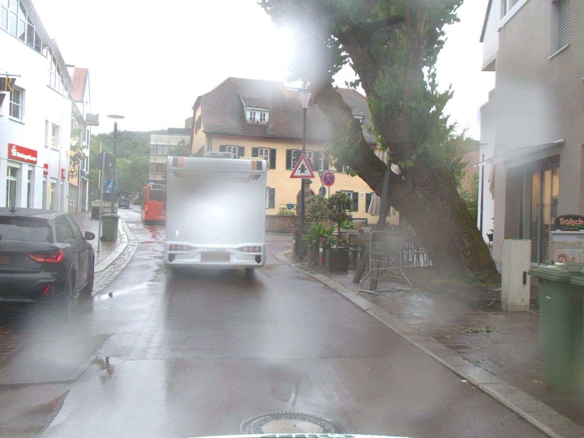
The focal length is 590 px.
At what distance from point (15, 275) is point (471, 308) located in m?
6.81

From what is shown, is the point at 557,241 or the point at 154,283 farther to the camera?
the point at 154,283

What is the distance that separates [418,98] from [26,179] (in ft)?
80.4

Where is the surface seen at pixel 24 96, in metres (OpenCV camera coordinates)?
(-13.27, -5.79, 28.90)

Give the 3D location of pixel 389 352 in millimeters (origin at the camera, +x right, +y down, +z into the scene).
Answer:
(1104, 1437, 6700)

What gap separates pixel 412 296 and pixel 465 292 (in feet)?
3.02

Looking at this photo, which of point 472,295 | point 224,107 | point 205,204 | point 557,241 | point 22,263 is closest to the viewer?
point 22,263

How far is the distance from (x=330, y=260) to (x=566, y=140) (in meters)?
6.27

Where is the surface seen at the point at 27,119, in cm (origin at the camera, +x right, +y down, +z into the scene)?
(-1321, -473, 2909)

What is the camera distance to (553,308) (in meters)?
5.30

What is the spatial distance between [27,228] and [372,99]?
249 inches

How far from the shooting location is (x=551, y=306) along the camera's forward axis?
5389 millimetres

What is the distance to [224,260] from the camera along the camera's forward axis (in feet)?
41.5

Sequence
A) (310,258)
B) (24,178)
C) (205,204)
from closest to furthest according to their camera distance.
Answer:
(205,204) < (310,258) < (24,178)

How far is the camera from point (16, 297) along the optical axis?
7416 millimetres

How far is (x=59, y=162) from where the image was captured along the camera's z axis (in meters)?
40.3

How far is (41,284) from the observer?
24.4 feet

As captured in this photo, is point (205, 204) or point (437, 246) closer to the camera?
point (437, 246)

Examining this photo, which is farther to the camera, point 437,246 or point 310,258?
point 310,258

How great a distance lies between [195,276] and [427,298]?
485 cm

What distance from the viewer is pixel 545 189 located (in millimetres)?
18262

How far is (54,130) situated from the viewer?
40326 mm

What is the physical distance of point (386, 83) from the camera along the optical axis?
10484 millimetres
